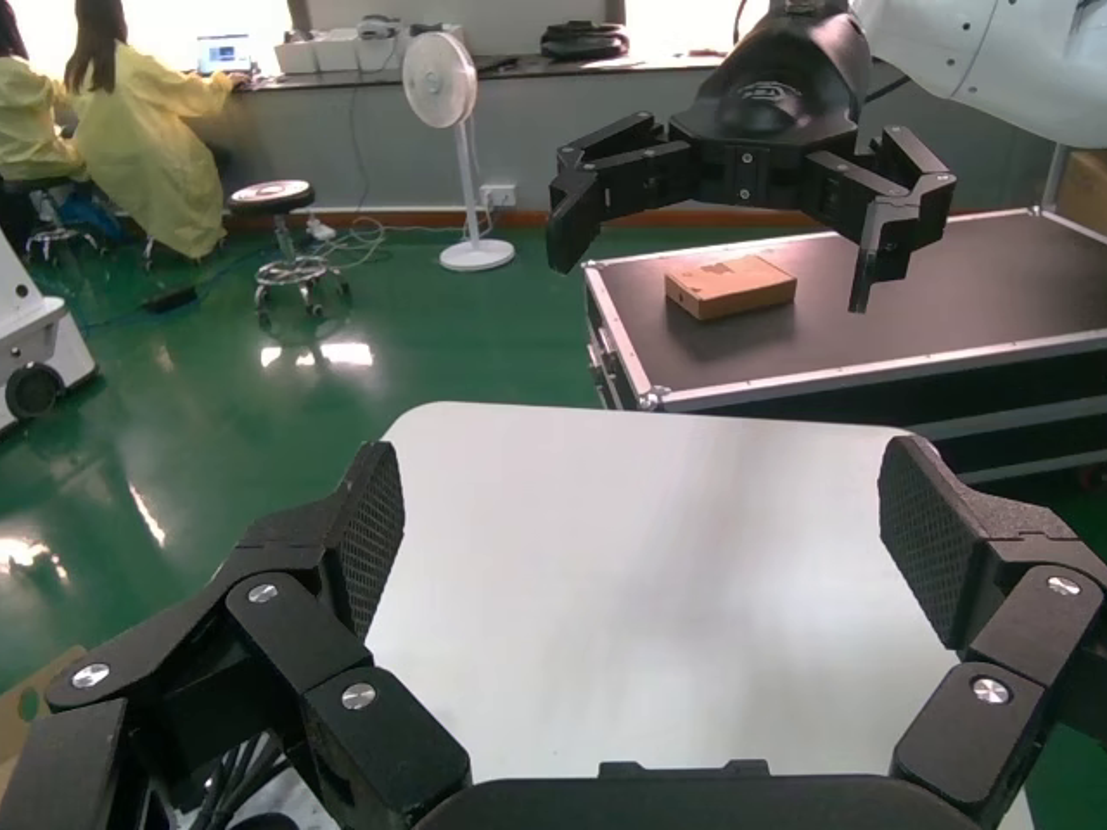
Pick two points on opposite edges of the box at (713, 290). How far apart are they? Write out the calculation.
Physical size: about 26.7 cm
Edge pixels: (671, 300), (786, 274)
Size in the image = sqrt((786 - 671)^2 + (300 - 274)^2) = 118 px
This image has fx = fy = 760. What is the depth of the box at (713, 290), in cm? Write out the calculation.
Distance from the camera = focal length * physical size / size in the image = 760 * 26.7 / 118 = 172.0 cm
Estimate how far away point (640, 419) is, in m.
0.825
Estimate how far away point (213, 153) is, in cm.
383.5
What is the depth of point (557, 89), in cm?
346.7
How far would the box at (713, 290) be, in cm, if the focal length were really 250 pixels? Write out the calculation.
Distance from the camera = focal length * physical size / size in the image = 250 * 26.7 / 118 = 56.6 cm
